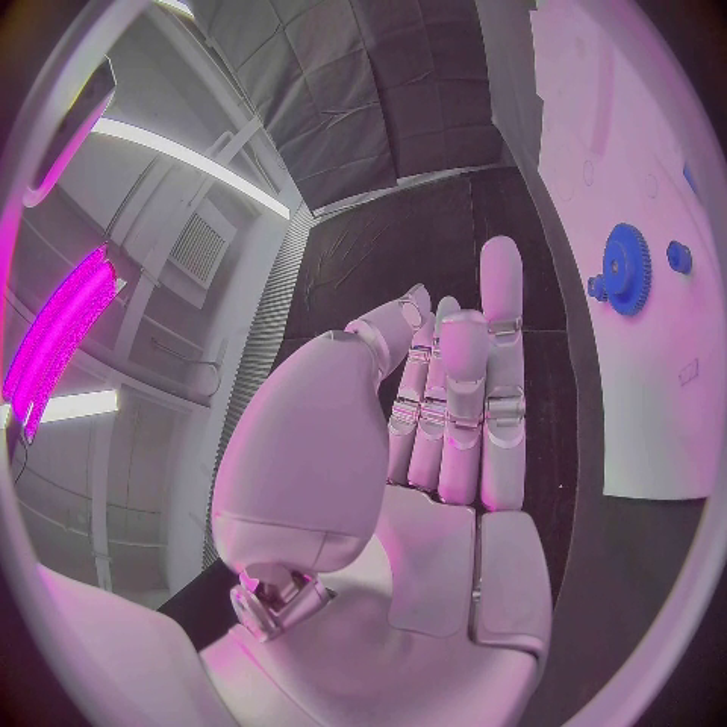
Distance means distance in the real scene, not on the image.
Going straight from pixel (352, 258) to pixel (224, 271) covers 153 cm.
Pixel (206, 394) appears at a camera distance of 151 cm.
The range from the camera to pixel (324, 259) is 121 cm.
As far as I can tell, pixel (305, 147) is 85 cm from the camera.
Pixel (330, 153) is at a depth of 88 cm.
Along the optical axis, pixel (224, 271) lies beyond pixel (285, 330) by 52 cm.
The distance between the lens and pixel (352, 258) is 108 cm.
